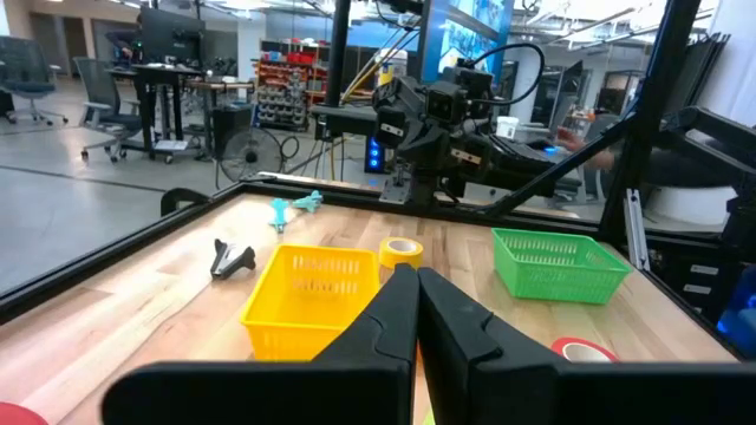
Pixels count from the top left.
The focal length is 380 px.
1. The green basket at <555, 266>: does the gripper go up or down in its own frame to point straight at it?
down
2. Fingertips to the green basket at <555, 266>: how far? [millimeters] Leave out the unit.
429
